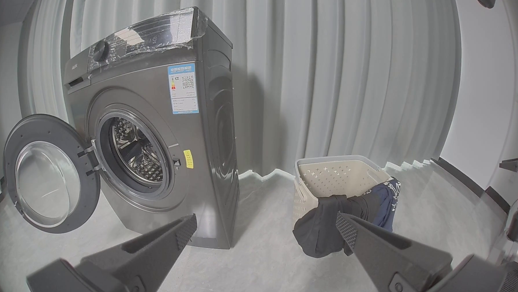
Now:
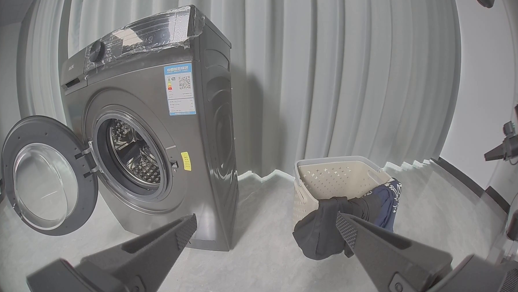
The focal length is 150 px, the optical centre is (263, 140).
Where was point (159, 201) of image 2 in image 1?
[161, 199]
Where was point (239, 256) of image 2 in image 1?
[240, 254]
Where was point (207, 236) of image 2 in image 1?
[208, 234]
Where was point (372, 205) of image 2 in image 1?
[371, 203]
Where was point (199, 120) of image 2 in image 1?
[201, 119]
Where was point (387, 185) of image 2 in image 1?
[386, 183]
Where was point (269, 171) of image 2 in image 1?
[269, 170]
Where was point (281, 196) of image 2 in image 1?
[281, 195]
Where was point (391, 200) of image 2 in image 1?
[390, 199]
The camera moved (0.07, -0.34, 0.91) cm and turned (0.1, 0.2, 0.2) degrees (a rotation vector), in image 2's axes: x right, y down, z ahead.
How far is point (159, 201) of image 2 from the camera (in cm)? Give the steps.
Same point in image 1: (161, 199)
Lens distortion: too large to triangulate
Depth by eye: about 43.1 cm
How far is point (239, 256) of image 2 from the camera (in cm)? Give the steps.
Same point in image 1: (240, 254)
Lens distortion: too large to triangulate
Depth by eye: about 54.7 cm
